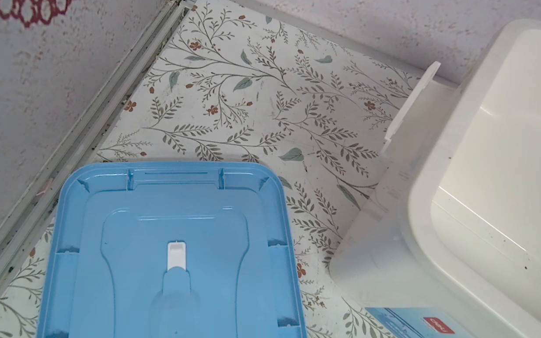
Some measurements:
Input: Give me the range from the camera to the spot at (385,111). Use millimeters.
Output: About 455 millimeters
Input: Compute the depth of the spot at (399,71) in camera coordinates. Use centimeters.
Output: About 49.8 centimeters
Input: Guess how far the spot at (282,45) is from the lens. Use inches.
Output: About 18.3 inches
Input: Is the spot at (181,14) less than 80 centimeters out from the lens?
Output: Yes
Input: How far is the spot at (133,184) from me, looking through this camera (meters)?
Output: About 0.309 meters
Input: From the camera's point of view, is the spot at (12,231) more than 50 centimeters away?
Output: No
